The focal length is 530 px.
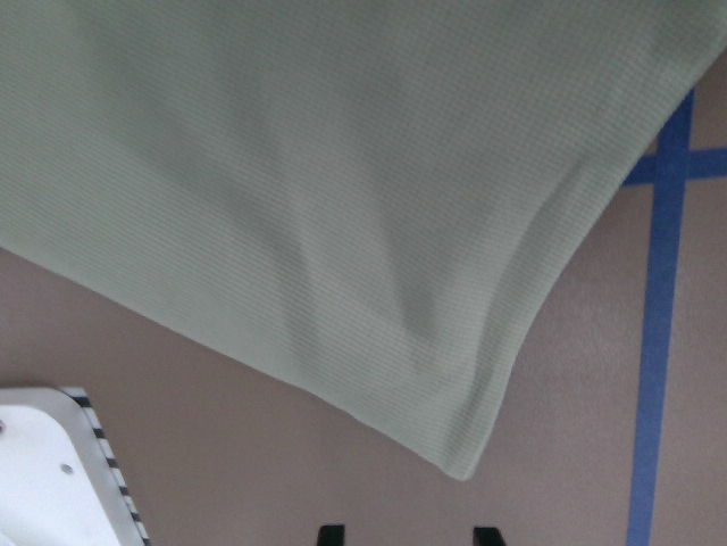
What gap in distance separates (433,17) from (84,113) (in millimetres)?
132

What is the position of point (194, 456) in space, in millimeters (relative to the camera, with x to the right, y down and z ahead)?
(-89, 97, 274)

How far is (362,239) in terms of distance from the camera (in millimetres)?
198

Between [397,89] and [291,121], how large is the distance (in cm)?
3.8

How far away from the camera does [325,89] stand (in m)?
0.176

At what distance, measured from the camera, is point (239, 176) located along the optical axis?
0.194 metres

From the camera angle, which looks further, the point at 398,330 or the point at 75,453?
the point at 75,453

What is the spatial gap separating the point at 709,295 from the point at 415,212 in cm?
11.3

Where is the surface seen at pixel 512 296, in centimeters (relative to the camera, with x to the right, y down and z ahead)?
(5.5, 0.9, 19.4)

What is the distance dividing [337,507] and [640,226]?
0.650 feet

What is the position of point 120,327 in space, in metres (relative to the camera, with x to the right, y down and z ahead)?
(-0.114, 0.026, 0.246)

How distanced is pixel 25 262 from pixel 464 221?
198 millimetres

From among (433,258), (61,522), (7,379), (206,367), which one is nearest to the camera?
(433,258)

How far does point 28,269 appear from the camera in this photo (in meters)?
0.241

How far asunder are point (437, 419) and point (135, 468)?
174mm

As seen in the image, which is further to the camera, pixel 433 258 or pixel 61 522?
pixel 61 522

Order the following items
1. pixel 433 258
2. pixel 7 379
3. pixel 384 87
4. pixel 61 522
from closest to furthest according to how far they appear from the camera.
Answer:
pixel 384 87 < pixel 433 258 < pixel 7 379 < pixel 61 522

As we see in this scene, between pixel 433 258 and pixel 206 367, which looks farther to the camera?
pixel 206 367

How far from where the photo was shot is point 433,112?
0.175 metres

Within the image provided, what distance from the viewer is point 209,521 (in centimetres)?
29.3

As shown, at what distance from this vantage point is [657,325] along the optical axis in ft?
0.660

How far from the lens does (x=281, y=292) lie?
0.206 meters

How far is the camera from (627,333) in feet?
0.671
